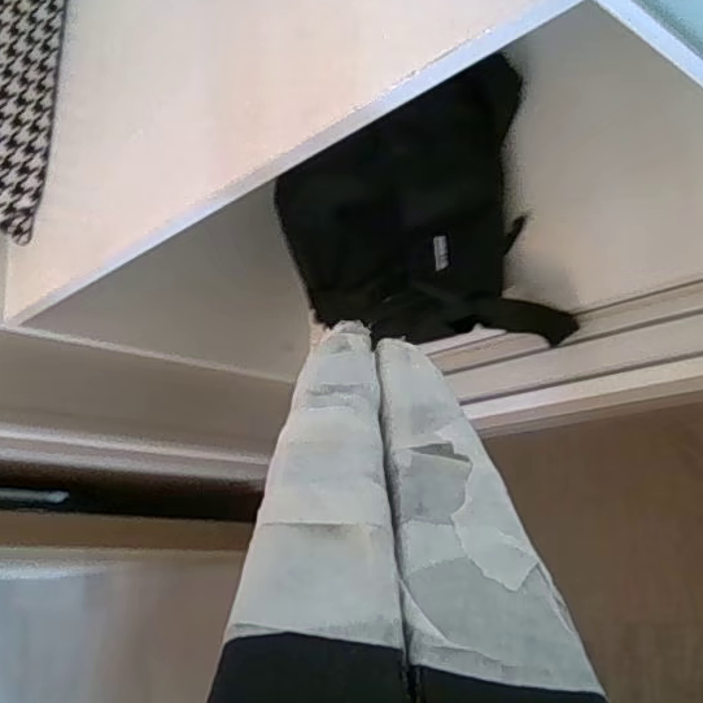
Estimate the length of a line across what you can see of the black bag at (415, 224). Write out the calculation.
Actual span ≈ 28.5 cm
Opposite edges: (293, 253), (505, 204)
Span in the image = √((505 - 293)² + (253 - 204)²) = 218 px
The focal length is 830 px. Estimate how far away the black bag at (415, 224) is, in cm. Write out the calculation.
Distance from the camera = focal length · actual span / span in the image = 830 · 28.5 / 218 = 108.5 cm
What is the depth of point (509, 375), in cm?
97.9
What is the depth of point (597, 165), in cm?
92.3
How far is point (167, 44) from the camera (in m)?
0.717
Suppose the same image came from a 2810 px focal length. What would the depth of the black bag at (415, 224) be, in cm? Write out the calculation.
Distance from the camera = focal length · actual span / span in the image = 2810 · 28.5 / 218 = 367.4 cm
